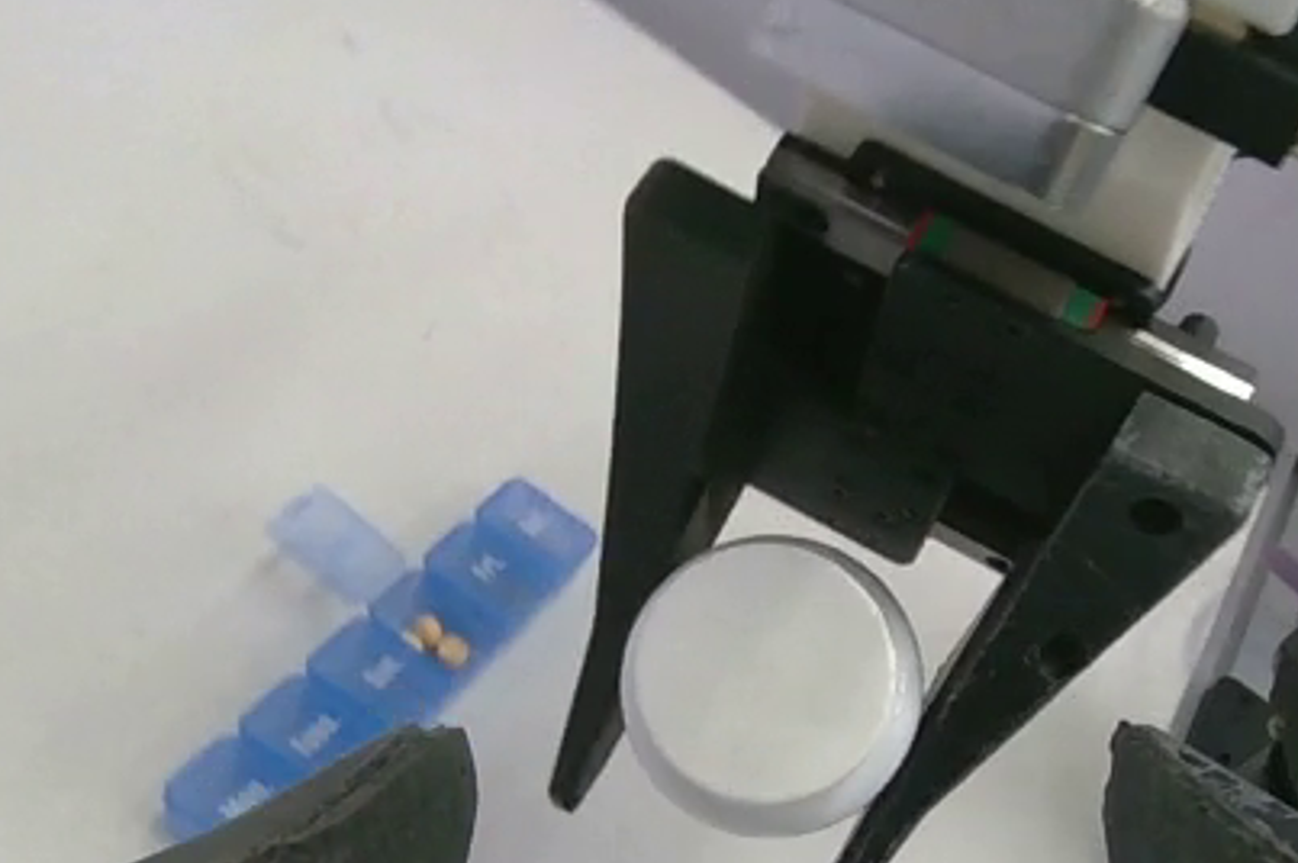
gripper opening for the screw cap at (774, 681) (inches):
2
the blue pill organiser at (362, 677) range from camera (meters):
0.39
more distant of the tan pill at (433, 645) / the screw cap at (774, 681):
tan pill
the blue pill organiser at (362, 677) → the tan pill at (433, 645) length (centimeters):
4
